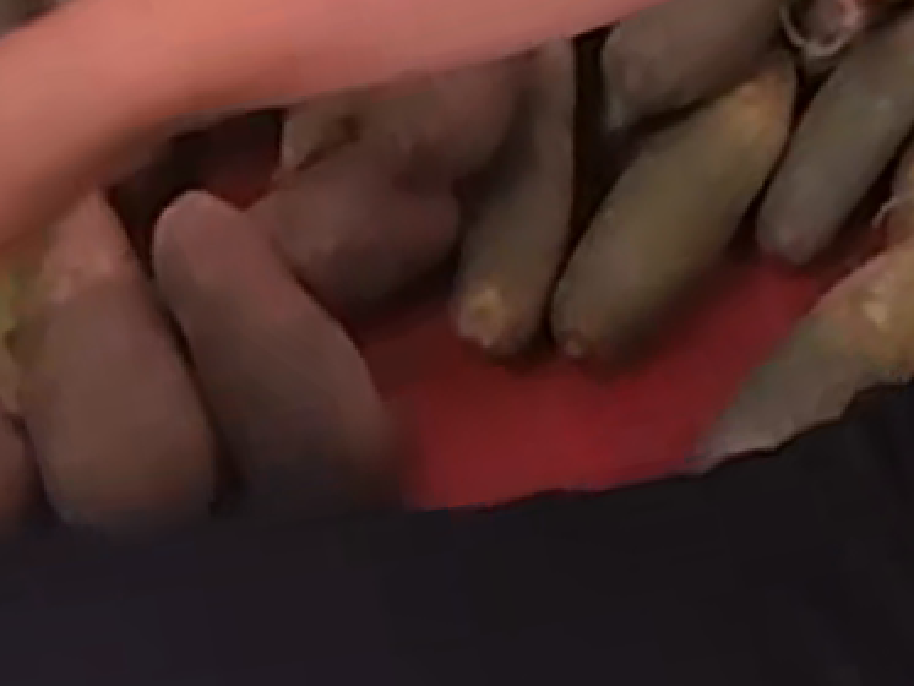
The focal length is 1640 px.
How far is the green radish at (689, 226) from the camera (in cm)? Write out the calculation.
Endpoints: (780, 52), (576, 360)
True span ≈ 17.5 cm
Span in the image = sqrt((780 - 576)^2 + (360 - 52)^2) = 369 px
Depth = focal length * true span / span in the image = 1640 * 17.5 / 369 = 77.8 cm
